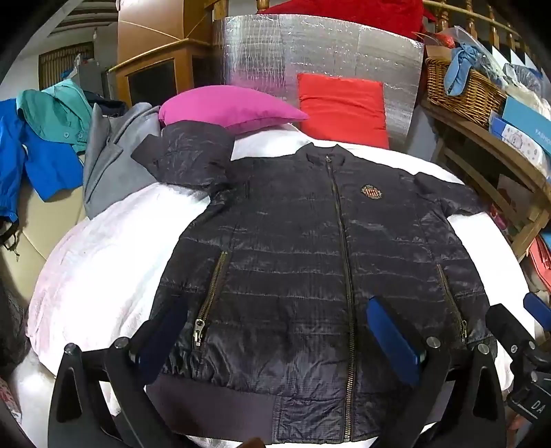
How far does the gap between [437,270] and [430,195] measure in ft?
0.622

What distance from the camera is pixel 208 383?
0.166 metres

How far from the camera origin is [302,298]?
236mm

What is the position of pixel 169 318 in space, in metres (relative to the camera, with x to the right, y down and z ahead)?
(-0.051, 0.041, 0.086)

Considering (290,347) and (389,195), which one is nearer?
(290,347)

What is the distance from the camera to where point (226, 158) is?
38.5 cm

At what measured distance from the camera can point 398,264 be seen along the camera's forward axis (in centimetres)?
26.9

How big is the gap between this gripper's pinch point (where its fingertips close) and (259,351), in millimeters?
102

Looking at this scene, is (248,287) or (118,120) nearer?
(248,287)

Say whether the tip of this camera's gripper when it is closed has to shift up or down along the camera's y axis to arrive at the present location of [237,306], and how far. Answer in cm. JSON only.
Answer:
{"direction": "down", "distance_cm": 4.8}

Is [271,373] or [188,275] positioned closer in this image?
[271,373]

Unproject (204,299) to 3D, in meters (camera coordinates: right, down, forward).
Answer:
(-0.086, 0.078, 0.234)

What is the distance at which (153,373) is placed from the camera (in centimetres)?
6.1

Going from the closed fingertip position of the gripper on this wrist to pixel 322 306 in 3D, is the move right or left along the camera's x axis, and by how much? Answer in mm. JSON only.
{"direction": "right", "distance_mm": 54}

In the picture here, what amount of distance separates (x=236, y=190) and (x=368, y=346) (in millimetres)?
345

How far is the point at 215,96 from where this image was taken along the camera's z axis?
0.471 metres

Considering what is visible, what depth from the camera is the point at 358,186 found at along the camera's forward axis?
425 mm

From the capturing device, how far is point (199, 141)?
1.232 feet

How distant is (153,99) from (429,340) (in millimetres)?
1104

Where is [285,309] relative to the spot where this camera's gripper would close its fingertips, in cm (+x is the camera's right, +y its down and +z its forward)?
(1.2, 4.9, 9.5)

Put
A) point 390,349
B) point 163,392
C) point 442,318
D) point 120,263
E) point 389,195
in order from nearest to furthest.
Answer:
point 390,349
point 163,392
point 442,318
point 120,263
point 389,195

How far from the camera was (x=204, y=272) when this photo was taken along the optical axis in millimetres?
264

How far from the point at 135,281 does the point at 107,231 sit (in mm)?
202

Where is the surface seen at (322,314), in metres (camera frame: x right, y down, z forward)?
(0.052, 0.090, 0.219)

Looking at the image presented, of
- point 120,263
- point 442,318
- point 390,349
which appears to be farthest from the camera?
point 120,263

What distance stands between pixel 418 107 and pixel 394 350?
1.197 m

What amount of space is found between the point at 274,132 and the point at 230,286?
49.7cm
